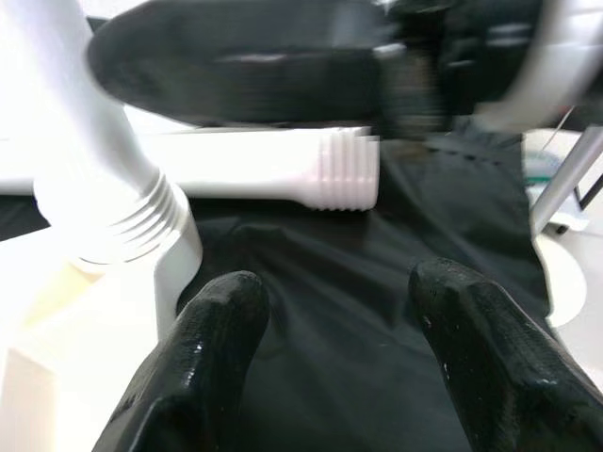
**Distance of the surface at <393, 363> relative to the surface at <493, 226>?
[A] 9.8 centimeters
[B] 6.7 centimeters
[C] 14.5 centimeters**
A

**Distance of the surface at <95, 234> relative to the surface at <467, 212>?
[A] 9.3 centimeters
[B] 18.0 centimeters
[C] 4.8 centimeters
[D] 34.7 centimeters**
B

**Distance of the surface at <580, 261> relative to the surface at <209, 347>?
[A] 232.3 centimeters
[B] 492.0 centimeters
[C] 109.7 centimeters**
C

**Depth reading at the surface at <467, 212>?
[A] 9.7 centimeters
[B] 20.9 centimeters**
B

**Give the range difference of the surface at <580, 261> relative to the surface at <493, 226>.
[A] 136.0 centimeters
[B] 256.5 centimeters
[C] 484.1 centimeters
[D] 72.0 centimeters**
D

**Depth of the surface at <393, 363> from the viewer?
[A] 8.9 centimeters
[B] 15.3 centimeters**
B

